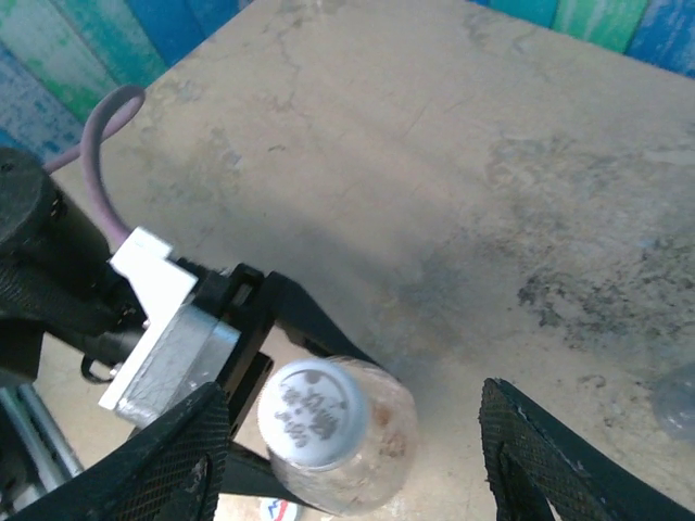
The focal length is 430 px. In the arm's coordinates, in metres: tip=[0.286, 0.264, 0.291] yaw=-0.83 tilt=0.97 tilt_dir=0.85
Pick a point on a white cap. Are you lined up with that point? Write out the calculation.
White cap: at (312, 406)
Spot straight below the gripper: (373, 420)
Error right in the picture ≈ -0.016 m
Error up in the picture ≈ 0.003 m
Picture right, in the arm's axes = (cos(yaw), sin(yaw)) = (cos(-0.83), sin(-0.83)) = (0.675, -0.738)
Picture up, in the arm's axes = (-sin(yaw), cos(yaw)) = (0.738, 0.675)
Move = error right × picture right + error up × picture up = -0.016 × (0.675, -0.738) + 0.003 × (0.738, 0.675) = (-0.009, 0.014) m
New position = tip + move = (0.286, 0.264) + (-0.009, 0.014) = (0.277, 0.278) m
Length of the move = √((-0.009)² + 0.014²) = 0.017 m
Lined up (within 0.02 m)? 0.017 < 0.02, so yes
